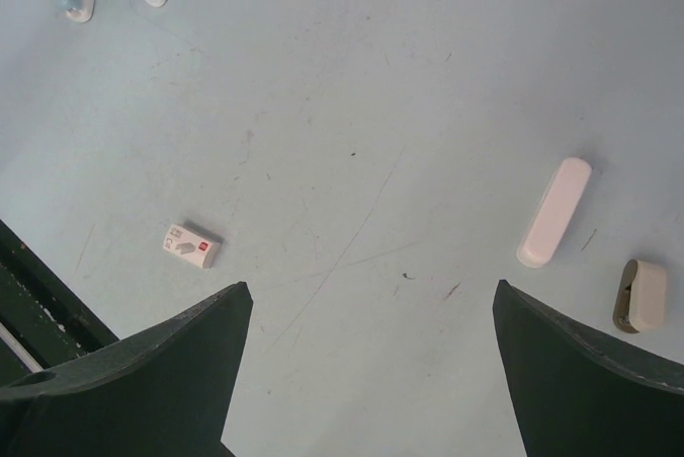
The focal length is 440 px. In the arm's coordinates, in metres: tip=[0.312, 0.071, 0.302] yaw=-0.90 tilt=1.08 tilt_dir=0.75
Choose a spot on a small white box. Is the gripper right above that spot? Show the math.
Small white box: pixel (187, 245)
Going straight down, the gripper lands at: (415, 312)
Offset right in the picture ~ -0.238 m
Offset up in the picture ~ 0.072 m
Picture right, in the arm's axes = (cos(yaw), sin(yaw)) = (cos(-0.90), sin(-0.90)) = (0.622, -0.783)
Picture up, in the arm's axes = (-sin(yaw), cos(yaw)) = (0.783, 0.622)
Move = offset right * picture right + offset up * picture up = -0.238 * (0.622, -0.783) + 0.072 * (0.783, 0.622) = (-0.092, 0.231) m
Goal = tip + move = (0.312, 0.071) + (-0.092, 0.231) = (0.220, 0.302) m
Length of the move = sqrt((-0.092)**2 + 0.231**2) = 0.249 m
Lined up (within 0.02 m)? 0.249 >= 0.02, so no
